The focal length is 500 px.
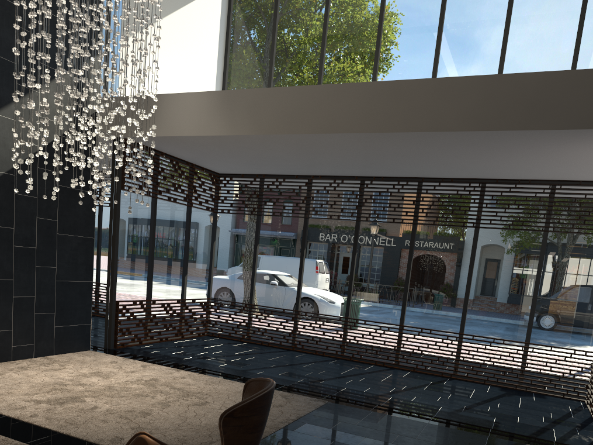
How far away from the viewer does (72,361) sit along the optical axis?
5.74 m

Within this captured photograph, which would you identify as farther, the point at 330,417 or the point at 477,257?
the point at 477,257

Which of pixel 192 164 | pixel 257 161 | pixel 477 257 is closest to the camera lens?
pixel 477 257

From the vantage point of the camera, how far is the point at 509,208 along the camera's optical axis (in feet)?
22.8

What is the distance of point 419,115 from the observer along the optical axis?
17.5ft

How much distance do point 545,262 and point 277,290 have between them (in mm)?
3996

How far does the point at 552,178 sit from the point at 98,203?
5.80 m

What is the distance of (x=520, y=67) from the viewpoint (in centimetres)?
725

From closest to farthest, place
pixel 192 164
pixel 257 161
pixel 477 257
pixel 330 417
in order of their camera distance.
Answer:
1. pixel 330 417
2. pixel 477 257
3. pixel 257 161
4. pixel 192 164

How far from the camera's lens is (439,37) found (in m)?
7.74

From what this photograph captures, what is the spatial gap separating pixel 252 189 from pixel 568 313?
514 cm

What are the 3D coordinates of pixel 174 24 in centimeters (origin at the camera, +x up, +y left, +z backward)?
(273, 175, -806)

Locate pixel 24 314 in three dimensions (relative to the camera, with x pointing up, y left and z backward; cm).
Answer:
(-103, 310, -566)

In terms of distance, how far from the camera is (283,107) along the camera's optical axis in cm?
600

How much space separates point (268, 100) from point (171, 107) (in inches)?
52.9

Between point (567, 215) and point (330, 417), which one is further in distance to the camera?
point (567, 215)

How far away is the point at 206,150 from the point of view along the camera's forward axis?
725cm

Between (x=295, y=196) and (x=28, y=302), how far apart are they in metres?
4.23

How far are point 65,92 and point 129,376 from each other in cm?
335

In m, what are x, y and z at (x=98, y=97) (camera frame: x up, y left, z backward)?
(1.05, 1.73, -4.77)

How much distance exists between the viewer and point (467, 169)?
672cm

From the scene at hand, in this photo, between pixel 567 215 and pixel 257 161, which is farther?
pixel 257 161

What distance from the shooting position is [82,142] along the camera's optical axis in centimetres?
468
